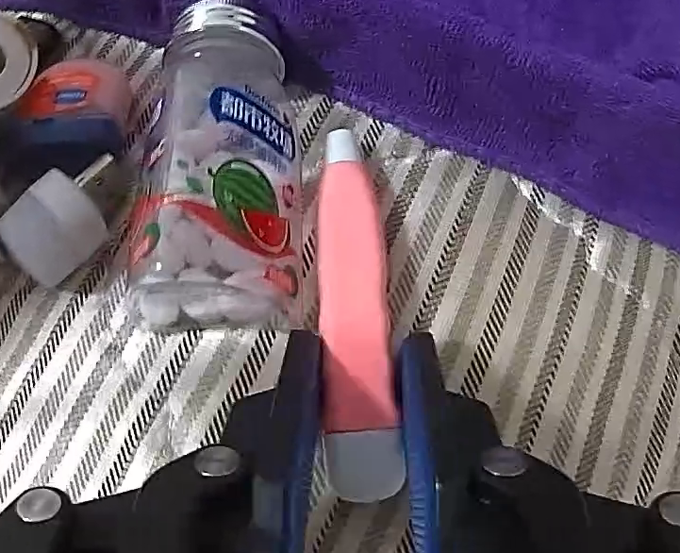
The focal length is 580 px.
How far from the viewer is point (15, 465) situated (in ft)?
0.39

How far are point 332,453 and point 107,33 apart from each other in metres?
0.15

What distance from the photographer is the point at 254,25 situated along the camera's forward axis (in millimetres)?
135

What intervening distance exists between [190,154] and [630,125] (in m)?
0.10

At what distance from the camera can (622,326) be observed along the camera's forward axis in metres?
0.13

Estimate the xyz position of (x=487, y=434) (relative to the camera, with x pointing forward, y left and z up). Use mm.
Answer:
(90, -23, -26)

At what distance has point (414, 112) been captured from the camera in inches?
5.70

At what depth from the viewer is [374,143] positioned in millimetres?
152

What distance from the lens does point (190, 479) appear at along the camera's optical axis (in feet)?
0.25

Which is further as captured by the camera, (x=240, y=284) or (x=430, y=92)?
(x=430, y=92)

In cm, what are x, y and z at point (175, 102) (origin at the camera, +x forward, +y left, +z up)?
(11.8, 3.6, 3.7)

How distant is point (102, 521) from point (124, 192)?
95 mm

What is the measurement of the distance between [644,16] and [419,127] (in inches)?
3.30

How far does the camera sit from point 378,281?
0.13 metres

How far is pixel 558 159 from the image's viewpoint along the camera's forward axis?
0.437ft

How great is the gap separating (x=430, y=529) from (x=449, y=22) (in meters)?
0.10

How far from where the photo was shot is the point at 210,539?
0.07 m

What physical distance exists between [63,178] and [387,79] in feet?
0.28

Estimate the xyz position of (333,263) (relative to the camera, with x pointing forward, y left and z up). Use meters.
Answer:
(0.128, 0.001, 0.003)

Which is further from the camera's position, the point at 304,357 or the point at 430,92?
the point at 430,92
